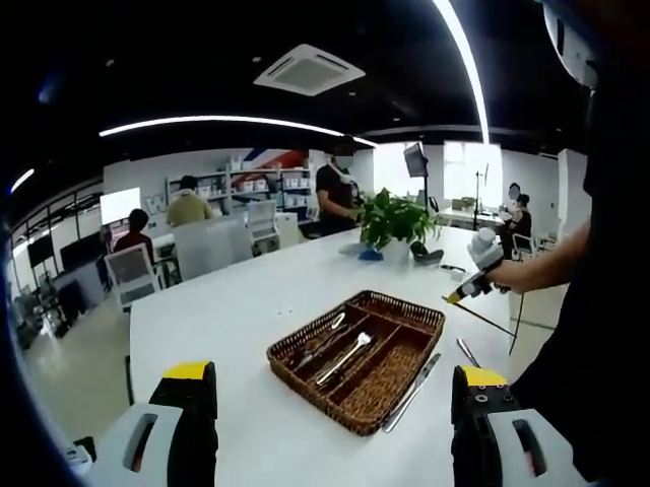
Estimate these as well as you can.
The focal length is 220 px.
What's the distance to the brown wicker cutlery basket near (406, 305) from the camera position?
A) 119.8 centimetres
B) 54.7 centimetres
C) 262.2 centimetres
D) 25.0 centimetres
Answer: B)
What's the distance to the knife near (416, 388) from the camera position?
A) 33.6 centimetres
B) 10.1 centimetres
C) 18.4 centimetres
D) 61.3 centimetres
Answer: A)
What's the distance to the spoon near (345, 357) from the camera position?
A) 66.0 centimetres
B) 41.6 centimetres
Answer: B)
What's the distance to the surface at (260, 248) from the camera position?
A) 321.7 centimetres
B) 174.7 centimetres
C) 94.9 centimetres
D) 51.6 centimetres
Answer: A)
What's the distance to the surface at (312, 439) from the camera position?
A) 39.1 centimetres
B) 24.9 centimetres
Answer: B)
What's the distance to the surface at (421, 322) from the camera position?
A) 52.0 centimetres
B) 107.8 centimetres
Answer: A)
